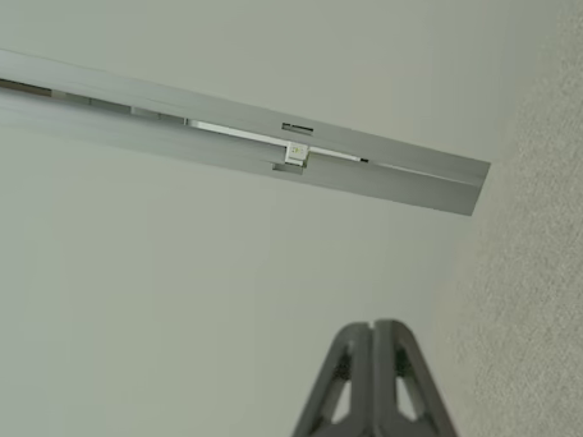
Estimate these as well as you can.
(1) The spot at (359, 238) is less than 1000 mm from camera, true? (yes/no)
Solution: Yes
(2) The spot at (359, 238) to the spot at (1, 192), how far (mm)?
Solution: 428 mm
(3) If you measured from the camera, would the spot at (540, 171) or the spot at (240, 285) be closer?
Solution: The spot at (540, 171)
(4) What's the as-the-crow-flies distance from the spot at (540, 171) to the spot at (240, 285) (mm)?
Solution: 548 mm
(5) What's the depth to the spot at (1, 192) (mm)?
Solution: 777 mm
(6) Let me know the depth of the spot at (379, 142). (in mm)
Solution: 730 mm
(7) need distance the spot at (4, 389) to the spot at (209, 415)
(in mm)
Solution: 288 mm
